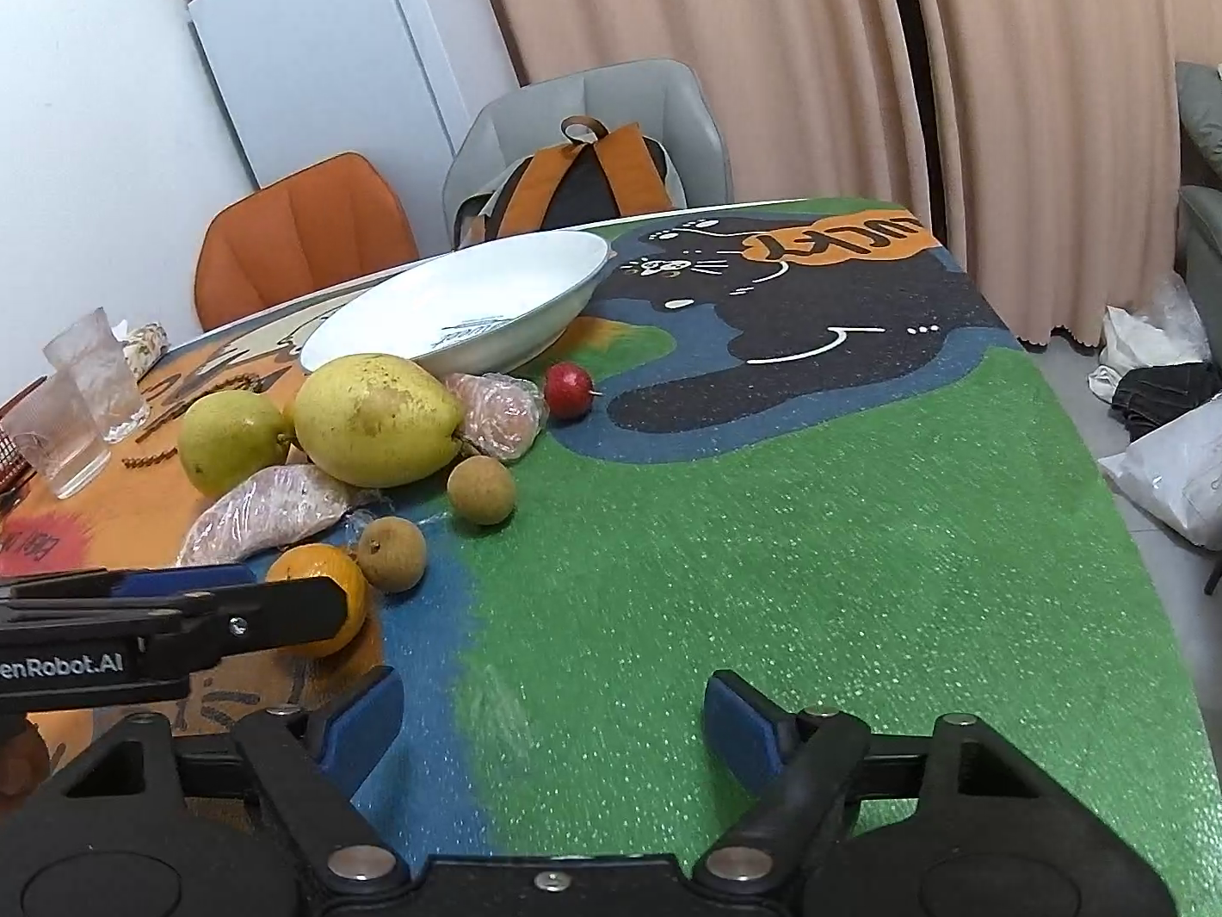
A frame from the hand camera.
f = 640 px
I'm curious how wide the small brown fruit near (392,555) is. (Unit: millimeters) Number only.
26
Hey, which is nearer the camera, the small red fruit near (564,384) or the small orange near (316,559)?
small orange
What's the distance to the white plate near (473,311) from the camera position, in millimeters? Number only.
434
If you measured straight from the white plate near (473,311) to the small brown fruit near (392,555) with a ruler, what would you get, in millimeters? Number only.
265
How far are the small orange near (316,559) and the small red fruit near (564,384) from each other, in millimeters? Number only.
137
